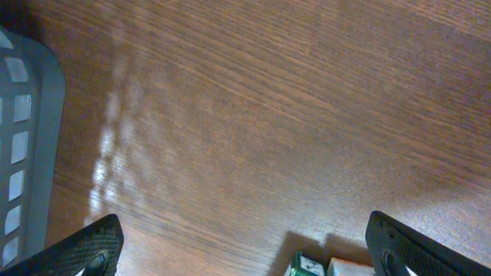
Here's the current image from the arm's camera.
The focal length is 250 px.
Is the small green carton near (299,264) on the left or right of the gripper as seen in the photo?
right

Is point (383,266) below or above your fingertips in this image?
In the image, point (383,266) is below the fingertips.

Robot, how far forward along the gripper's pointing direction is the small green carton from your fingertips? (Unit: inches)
Close to 3.2 in.

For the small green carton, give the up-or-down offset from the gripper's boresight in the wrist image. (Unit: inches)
Approximately 5.2 in down.

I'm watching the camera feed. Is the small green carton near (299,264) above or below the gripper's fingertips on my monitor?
In the photo, the small green carton near (299,264) is below the gripper's fingertips.

